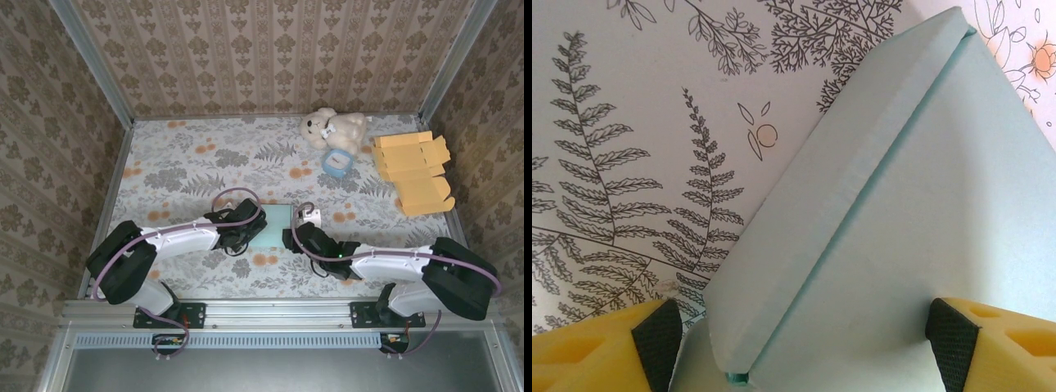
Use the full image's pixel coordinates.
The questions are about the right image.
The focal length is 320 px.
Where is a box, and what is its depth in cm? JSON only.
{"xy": [802, 245], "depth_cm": 7.2}
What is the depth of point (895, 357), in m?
0.090
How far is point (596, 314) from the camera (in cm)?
9.4
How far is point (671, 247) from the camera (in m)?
0.099
